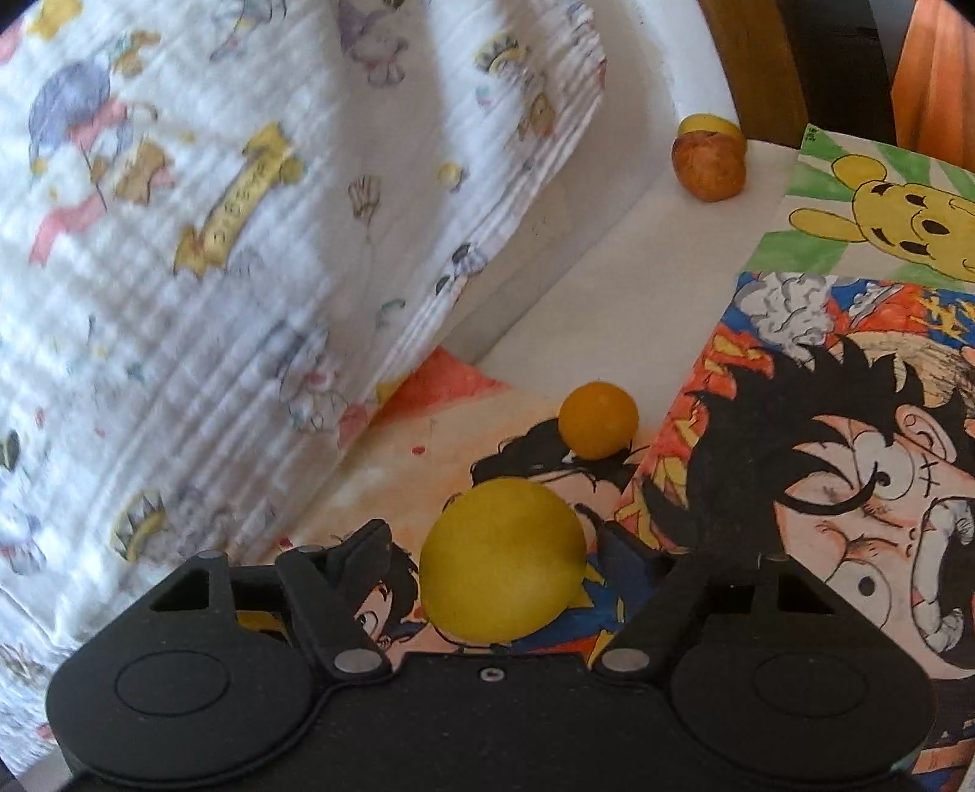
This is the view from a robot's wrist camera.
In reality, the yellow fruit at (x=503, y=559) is 55 millimeters wide.
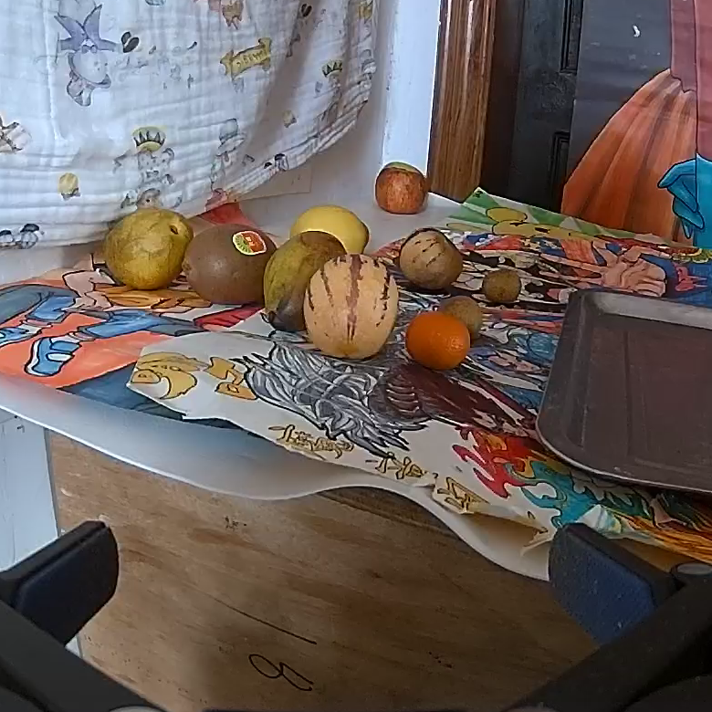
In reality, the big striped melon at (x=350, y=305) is 46 millimeters wide.
